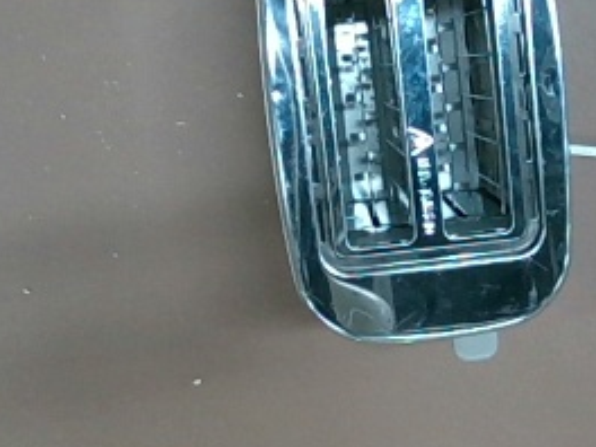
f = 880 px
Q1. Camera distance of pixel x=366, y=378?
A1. 66.5 centimeters

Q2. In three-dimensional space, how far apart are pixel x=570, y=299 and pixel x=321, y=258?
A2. 26.6 centimeters

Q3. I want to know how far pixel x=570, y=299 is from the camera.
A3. 64.8 centimeters

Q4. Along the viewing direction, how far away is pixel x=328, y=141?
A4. 45.9 centimeters

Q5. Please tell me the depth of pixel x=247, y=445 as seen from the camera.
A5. 67.8 centimeters

